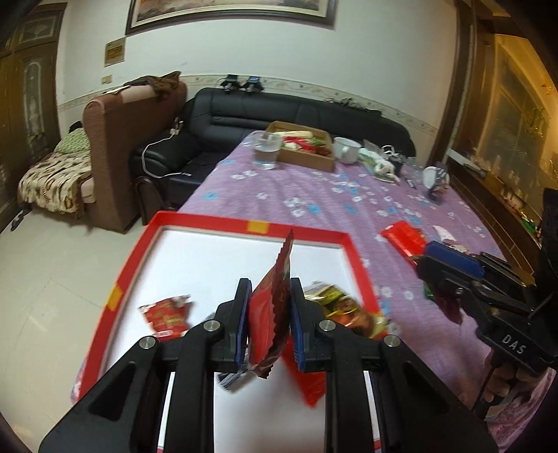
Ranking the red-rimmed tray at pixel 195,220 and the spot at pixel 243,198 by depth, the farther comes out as the spot at pixel 243,198.
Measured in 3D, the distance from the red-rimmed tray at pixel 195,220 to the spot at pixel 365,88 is 183.9 cm.
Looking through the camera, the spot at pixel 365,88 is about 137.6 cm away.
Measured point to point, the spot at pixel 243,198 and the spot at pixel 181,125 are 134.7 cm apart.
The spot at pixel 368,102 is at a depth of 144.0 cm.
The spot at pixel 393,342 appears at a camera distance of 6.1 cm.
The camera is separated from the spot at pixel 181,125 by 134.8 cm.
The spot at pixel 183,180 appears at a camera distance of 111.2 cm.
